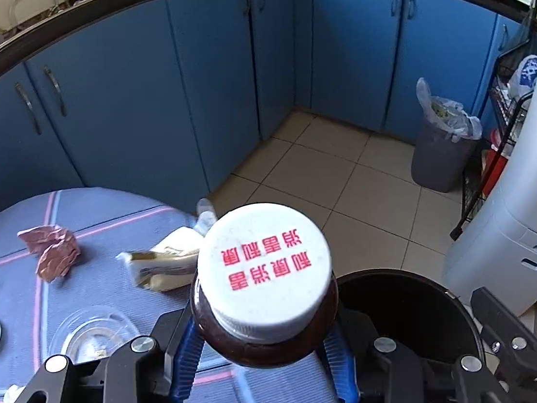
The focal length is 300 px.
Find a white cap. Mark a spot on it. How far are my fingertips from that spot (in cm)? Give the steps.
Where the fingertips would meet: at (262, 296), depth ~ 13.1 cm
White cap: at (263, 259), depth ~ 6.4 cm
Forward = object depth - fingertip depth = 6.4 - 13.1 = -6.7 cm
Right of the fingertips ~ 0.0 cm
Down from the fingertips ~ -2.6 cm
Total distance = sqrt(forward**2 + right**2 + down**2) = sqrt((-6.7)**2 + 0.0**2 + (-2.6)**2) = 7.2 cm
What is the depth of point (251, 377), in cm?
17.6
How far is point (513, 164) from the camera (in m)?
0.520
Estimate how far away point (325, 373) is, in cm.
17.6
